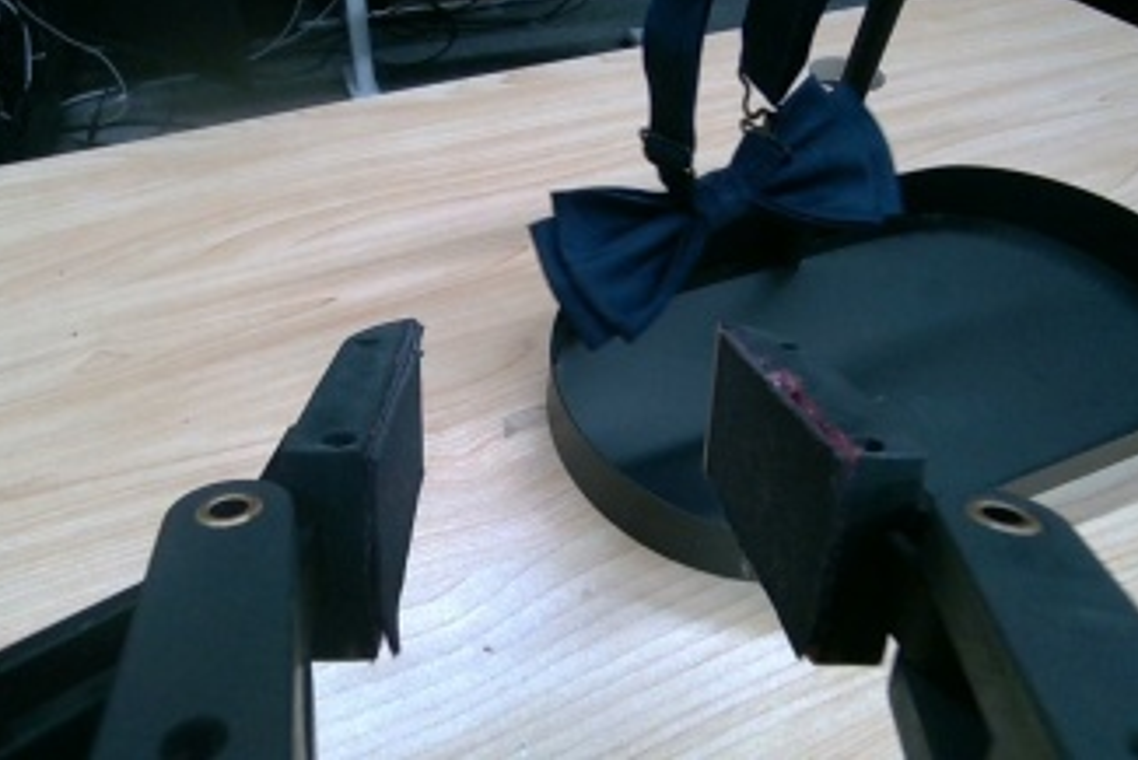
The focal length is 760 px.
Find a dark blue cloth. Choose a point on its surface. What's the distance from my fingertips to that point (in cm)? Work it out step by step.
Where the fingertips would meet: at (558, 390), depth ≈ 11.4 cm
Dark blue cloth: at (810, 173), depth ≈ 23.4 cm
Ahead = object depth − fingertip depth = 23.4 − 11.4 = 12.0 cm
Right of the fingertips ≈ 8.8 cm
Down from the fingertips ≈ -5.9 cm
Distance = √(ahead² + right² + down²) = √(12.0² + 8.8² + (-5.9)²) = 16.0 cm
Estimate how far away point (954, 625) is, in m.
0.061
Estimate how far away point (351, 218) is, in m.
0.393
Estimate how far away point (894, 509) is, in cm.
7.1
